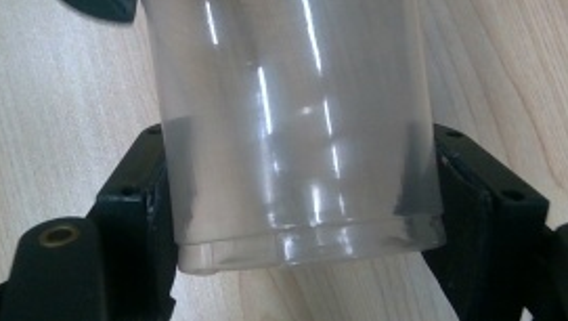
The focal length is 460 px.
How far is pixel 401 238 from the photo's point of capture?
0.079 meters

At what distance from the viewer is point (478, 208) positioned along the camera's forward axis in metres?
0.075

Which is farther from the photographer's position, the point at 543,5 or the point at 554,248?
the point at 543,5

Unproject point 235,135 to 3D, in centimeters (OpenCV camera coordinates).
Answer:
(-0.8, -0.4, 7.6)

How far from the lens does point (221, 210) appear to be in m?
0.077

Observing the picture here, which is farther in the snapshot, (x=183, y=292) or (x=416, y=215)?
(x=183, y=292)

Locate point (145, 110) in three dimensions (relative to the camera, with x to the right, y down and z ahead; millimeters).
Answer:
(-56, -20, 179)

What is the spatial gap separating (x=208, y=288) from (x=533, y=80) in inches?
6.18

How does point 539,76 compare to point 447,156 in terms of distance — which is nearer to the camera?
point 447,156

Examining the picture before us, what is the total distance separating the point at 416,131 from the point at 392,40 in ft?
0.054

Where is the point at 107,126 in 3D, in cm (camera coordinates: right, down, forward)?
(-7.0, -1.3, 17.7)

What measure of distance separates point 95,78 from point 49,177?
4.3cm

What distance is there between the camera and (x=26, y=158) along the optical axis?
174 millimetres

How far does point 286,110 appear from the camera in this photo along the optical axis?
0.246 feet

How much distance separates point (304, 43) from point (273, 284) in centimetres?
12.6

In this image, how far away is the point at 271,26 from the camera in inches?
2.90

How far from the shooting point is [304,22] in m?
0.074

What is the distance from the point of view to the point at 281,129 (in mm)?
75

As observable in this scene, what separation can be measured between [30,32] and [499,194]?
0.180 meters

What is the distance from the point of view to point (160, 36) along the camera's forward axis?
3.15 inches

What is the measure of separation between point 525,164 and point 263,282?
116mm
